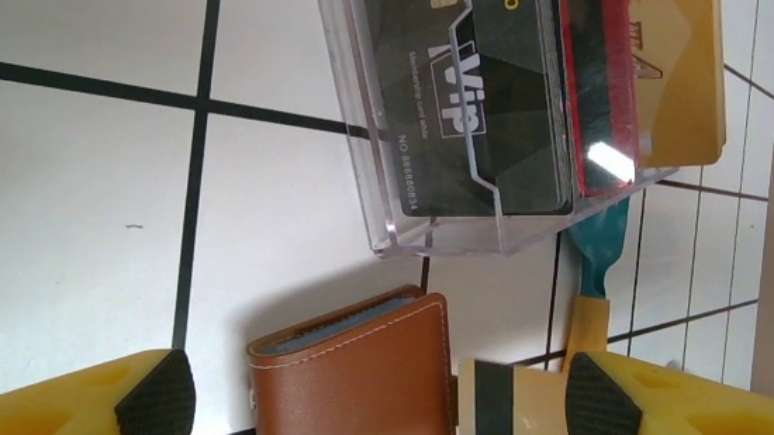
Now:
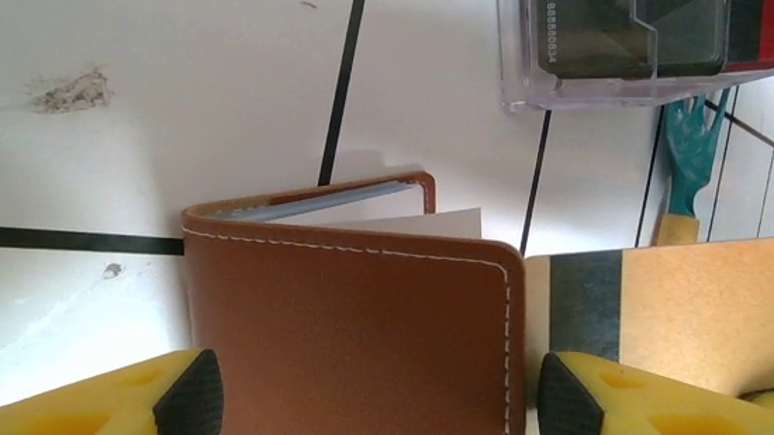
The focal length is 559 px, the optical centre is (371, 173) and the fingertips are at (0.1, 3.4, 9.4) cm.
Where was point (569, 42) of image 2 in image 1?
[426, 191]
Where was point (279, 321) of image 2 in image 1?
out of view
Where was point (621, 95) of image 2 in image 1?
[481, 244]
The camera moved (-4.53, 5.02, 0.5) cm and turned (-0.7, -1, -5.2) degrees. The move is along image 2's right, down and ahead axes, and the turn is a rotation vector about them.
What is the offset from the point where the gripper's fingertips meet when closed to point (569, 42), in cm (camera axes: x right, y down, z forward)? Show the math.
Match in image 1: (426, 191)
Lens distortion: small
With the camera's turn undone = (426, 191) rotated by (0.7, 1, 5.2) degrees = (434, 190)
Parallax in y = 190 - 42 = 148 px
Pixels from centre = 190 - 173 = 17 px
Depth = (focal length * move down - pixels from centre * move ahead) / parallax = (559 * 5.02 - 17 * 0.5) / 148 = (2806.18 - 8.5) / 148 = 2797.68 / 148 = 18.9 cm
Right of the camera = (x - centre x) * depth / focal length = (569 - 371) * 18.9 / 559 = 6.7 cm
Down from the camera = (y - centre y) * depth / focal length = (42 - 173) * 18.9 / 559 = -4.4 cm
Offset = (right, down, depth) - fingertips = (6.7, -4.4, 18.9) - (0.1, 3.4, 9.4) = (6.6, -7.8, 9.5) cm
If I closed now, would that point be between the fingertips? no
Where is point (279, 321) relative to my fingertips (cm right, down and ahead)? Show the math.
Match in image 1: out of view, so can't triangulate
Estimated depth ~ 10.6 cm
Right of the camera = (x - centre x) * depth / focal length = (279 - 371) * 10.6 / 559 = -1.7 cm
Down from the camera = (y - centre y) * depth / focal length = (321 - 173) * 10.6 / 559 = 2.8 cm
Offset = (right, down, depth) - fingertips = (-1.7, 2.8, 10.6) - (0.1, 3.4, 9.4) = (-1.8, -0.6, 1.2) cm
If I closed now, would that point be between the fingertips? maybe
